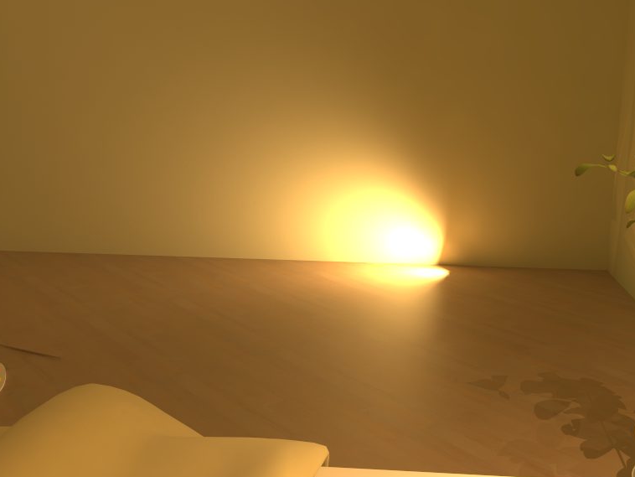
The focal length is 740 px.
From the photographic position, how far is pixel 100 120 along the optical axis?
158 inches

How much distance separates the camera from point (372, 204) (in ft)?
12.9

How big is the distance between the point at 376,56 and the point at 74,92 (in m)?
1.61

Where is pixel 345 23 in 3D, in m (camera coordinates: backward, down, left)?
(-3.74, -1.08, -0.14)

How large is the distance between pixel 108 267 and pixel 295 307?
3.94 feet

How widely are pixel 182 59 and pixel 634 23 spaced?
225 centimetres

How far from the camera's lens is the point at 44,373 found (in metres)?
2.53

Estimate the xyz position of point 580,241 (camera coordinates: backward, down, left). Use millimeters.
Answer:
(-3818, 17, -1377)

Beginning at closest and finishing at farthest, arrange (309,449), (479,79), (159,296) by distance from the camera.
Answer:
1. (309,449)
2. (159,296)
3. (479,79)

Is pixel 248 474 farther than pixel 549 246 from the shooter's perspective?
No

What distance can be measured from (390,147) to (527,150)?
700 millimetres

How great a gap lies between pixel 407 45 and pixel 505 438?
2.27 meters

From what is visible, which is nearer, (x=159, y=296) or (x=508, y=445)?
(x=508, y=445)

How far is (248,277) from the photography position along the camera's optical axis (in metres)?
3.69

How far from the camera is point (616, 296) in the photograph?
3372 mm

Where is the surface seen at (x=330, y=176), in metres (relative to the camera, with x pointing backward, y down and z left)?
(-3.92, -0.33, -0.07)

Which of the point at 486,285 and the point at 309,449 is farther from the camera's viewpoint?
the point at 486,285

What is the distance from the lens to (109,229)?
415cm

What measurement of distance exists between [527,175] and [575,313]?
36.4 inches

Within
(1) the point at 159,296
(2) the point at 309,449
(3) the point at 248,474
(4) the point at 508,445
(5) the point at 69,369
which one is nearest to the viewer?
(3) the point at 248,474

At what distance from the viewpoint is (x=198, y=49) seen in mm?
3867

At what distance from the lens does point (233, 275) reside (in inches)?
147

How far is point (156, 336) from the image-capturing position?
287cm
